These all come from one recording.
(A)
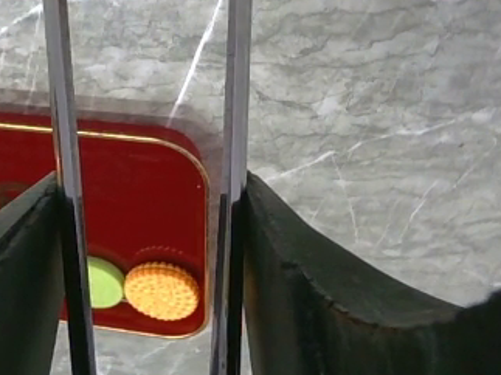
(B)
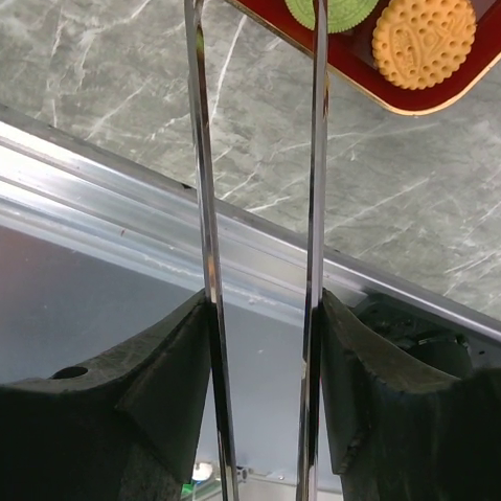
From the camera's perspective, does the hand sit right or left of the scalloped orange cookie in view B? left
